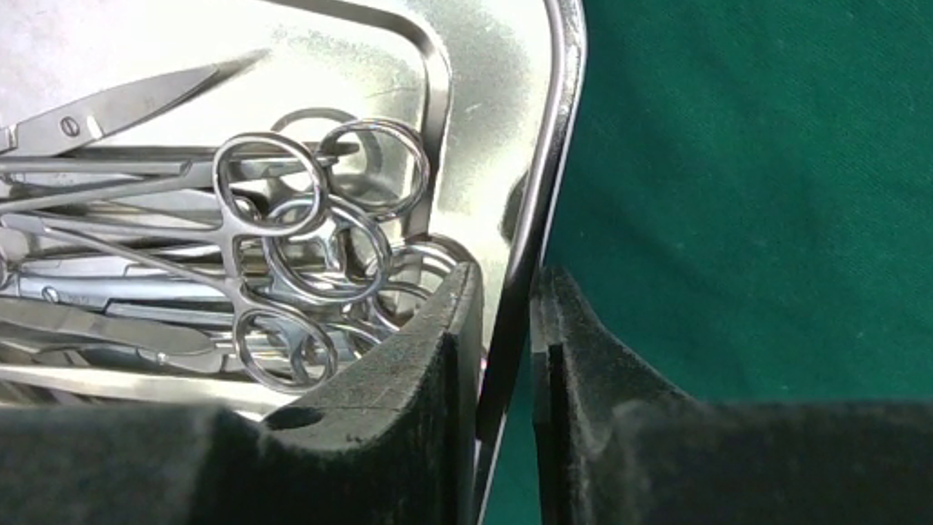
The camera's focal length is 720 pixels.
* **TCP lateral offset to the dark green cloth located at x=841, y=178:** right by 71 millimetres
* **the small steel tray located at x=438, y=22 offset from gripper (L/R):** left by 14 millimetres
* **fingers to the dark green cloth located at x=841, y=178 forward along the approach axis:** 17 millimetres
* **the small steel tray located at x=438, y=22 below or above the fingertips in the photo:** above
